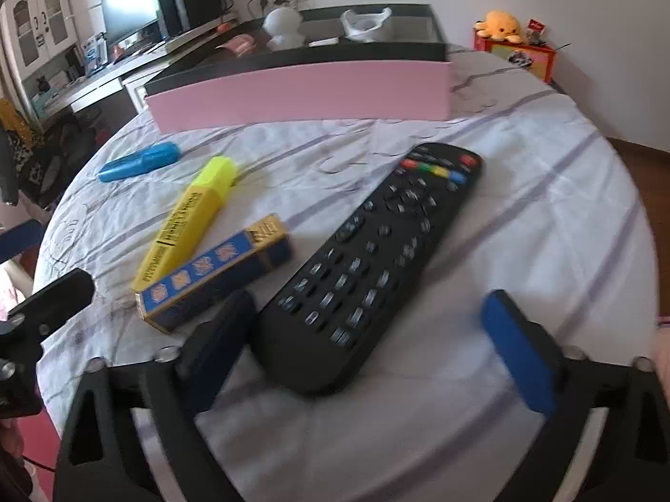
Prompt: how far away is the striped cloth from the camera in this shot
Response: 3.0 inches.

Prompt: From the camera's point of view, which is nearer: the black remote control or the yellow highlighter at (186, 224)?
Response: The black remote control.

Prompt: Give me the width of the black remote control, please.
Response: 1.5 inches.

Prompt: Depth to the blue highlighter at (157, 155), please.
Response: 7.5 inches.

